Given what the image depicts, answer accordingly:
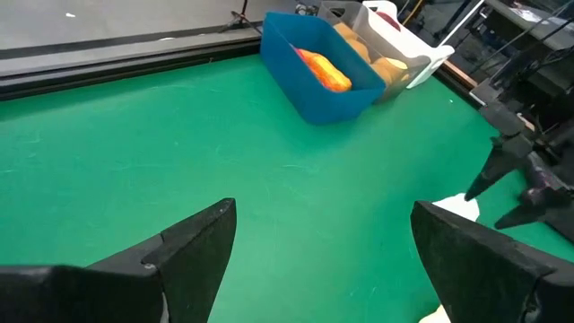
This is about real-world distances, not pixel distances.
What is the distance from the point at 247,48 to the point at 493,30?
0.853m

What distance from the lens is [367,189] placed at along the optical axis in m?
0.375

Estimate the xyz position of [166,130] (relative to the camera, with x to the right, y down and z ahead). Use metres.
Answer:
(-0.135, -0.037, 0.317)

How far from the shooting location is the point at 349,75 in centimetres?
47.2

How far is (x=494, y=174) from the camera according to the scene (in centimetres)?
32.1

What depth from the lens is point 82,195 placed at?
245mm

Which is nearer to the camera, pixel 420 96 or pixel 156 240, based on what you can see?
pixel 156 240

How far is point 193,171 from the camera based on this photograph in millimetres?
298

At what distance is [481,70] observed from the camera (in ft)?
2.815

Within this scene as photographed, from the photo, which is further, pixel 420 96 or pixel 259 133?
pixel 420 96

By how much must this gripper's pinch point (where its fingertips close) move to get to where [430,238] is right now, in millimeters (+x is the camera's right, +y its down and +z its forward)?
(33, 3, -22)

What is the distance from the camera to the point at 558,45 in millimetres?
770

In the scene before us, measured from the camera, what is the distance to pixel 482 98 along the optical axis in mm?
670

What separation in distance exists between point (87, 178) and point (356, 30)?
1.817ft

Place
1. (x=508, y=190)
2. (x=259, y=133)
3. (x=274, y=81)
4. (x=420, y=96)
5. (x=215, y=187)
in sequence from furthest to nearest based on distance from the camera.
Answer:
(x=420, y=96) > (x=508, y=190) > (x=274, y=81) > (x=259, y=133) > (x=215, y=187)

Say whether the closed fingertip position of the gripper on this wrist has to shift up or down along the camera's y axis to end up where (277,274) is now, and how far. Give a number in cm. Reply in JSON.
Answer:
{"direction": "down", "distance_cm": 8.1}

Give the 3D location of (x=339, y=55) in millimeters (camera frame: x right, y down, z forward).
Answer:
(83, -182, 481)

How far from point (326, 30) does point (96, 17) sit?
344mm

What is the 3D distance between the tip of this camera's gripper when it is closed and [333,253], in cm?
20.4

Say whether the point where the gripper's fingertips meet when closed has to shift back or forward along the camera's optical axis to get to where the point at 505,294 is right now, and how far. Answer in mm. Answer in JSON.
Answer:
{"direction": "back", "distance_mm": 51}

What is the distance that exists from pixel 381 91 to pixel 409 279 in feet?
0.836

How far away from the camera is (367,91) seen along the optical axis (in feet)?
1.311

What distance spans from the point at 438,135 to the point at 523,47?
1.883 feet

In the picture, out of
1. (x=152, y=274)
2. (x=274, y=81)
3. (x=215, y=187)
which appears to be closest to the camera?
(x=152, y=274)

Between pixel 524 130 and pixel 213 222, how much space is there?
333mm

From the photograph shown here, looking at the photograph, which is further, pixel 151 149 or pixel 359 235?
pixel 359 235

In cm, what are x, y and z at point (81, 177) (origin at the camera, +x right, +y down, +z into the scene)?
(-18.4, 1.1, 25.4)
